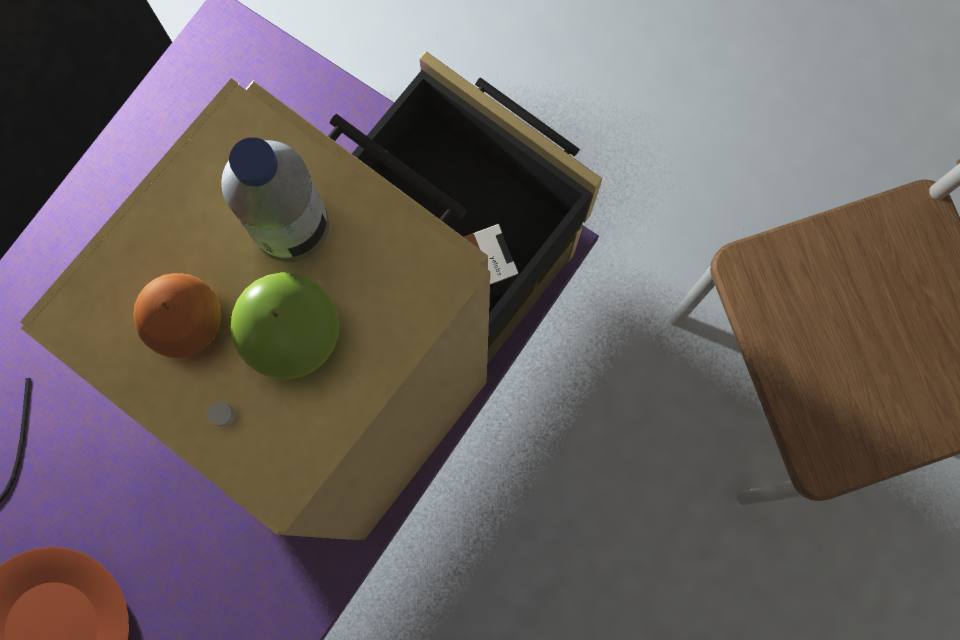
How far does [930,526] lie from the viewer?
2223 mm

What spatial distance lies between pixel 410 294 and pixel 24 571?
822mm

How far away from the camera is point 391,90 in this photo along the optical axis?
7.885 ft

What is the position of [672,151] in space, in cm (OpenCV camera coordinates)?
(40.3, -35.3, 237.6)

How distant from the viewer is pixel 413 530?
222.2 cm

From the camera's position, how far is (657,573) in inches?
86.85

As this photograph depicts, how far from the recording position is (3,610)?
1.428 metres

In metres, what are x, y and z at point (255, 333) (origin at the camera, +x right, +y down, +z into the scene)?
(-0.161, 0.010, 0.813)

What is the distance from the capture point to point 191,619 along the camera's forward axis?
1.432 meters

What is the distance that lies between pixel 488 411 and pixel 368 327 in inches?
55.05

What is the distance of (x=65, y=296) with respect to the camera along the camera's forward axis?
2.921ft

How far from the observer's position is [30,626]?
1426 millimetres

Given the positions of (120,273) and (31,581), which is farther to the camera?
(31,581)

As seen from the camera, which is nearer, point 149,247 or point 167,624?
point 149,247

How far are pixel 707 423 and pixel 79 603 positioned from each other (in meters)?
1.279

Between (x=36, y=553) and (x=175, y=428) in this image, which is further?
(x=36, y=553)

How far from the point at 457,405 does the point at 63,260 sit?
0.587m
